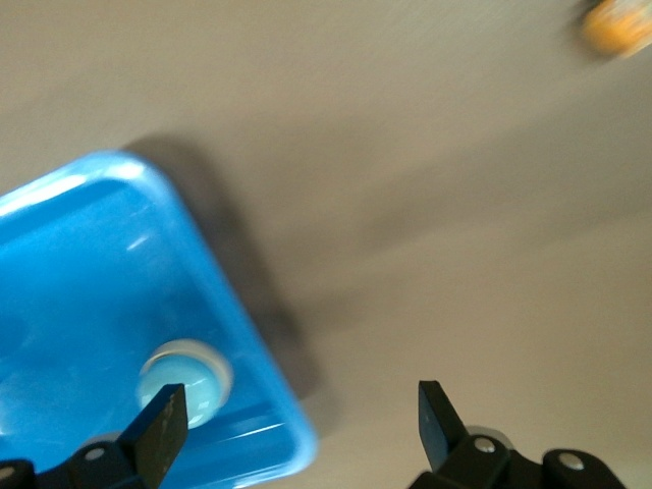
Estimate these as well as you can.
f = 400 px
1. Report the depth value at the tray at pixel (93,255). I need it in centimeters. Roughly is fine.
26
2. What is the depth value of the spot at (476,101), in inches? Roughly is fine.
9
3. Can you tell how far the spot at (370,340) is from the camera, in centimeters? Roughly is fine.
29
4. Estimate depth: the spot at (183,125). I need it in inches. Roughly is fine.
9
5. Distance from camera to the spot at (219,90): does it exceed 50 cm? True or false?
false
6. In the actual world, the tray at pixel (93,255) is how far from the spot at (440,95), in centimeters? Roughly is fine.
24
